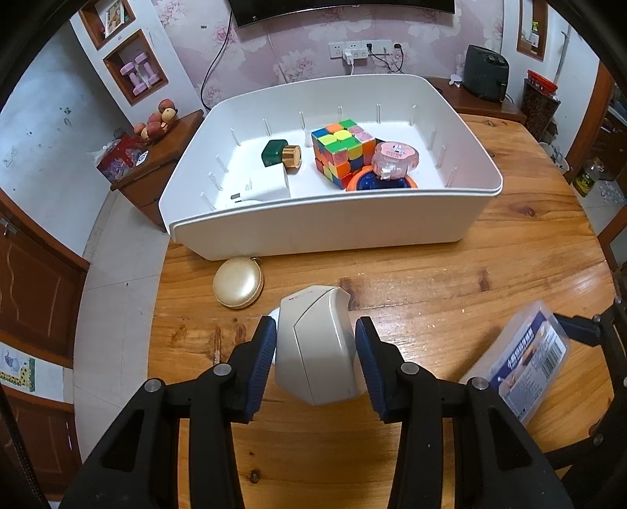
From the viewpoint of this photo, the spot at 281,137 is 13 in away.
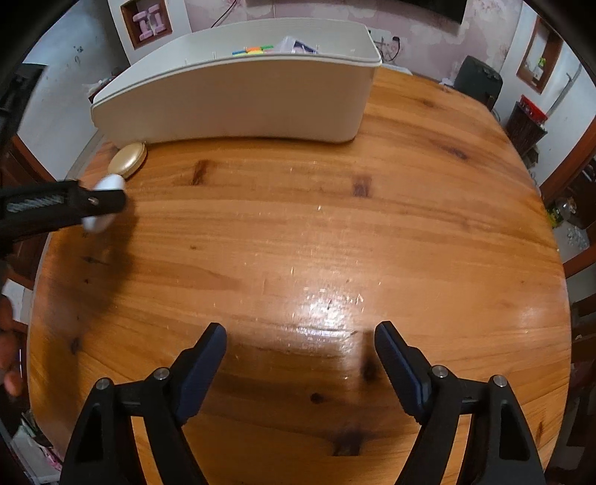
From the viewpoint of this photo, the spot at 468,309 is 5 in away.
